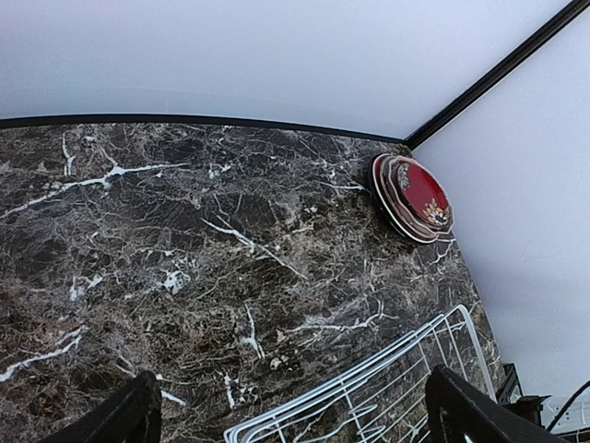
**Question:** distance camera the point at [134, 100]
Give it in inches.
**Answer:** Roughly 16.3 in.

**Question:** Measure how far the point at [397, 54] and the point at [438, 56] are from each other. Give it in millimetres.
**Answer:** Straight line: 121 mm.

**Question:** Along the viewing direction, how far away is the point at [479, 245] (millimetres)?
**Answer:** Close to 765 mm.

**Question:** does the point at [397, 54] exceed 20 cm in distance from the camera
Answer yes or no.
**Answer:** Yes.

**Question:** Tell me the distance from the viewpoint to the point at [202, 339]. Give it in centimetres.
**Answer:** I'd estimate 33.5 cm.

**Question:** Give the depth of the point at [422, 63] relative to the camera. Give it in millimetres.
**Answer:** Around 568 mm.

